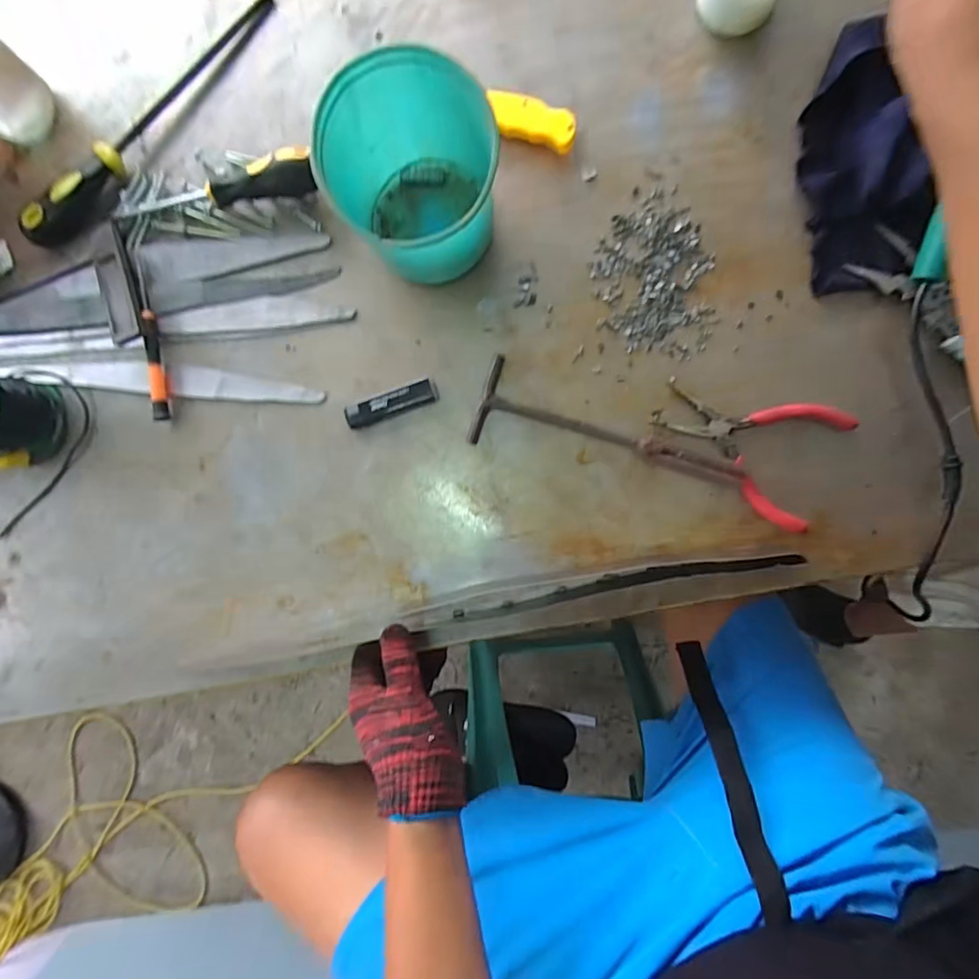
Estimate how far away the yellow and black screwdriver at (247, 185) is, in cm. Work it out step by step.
Edge pixels: (121, 215), (317, 190)
Actual size across the line of sight ≈ 16.9 cm
Apparent size = √((317 − 121)² + (215 − 190)²) = 198 px
Focal length ≈ 520 px
Depth = focal length × actual size / apparent size = 520 × 16.9 / 198 = 44.4 cm
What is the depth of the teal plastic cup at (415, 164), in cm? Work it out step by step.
Edge pixels: (412, 44), (412, 283)
Actual size across the line of sight ≈ 18.2 cm
Apparent size = 283 − 44 = 239 px
Depth = focal length × actual size / apparent size = 520 × 18.2 / 239 = 39.6 cm
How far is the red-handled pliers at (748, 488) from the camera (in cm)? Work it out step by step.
Edge pixels: (655, 414), (858, 424)
Actual size across the line of sight ≈ 16.5 cm
Apparent size = √((858 − 655)² + (424 − 414)²) = 203 px
Depth = focal length × actual size / apparent size = 520 × 16.5 / 203 = 42.3 cm
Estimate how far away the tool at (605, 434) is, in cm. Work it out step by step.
Edge pixels: (468, 435), (745, 473)
Actual size across the line of sight ≈ 23.1 cm
Apparent size = √((745 − 468)² + (473 − 435)²) = 280 px
Depth = focal length × actual size / apparent size = 520 × 23.1 / 280 = 42.9 cm
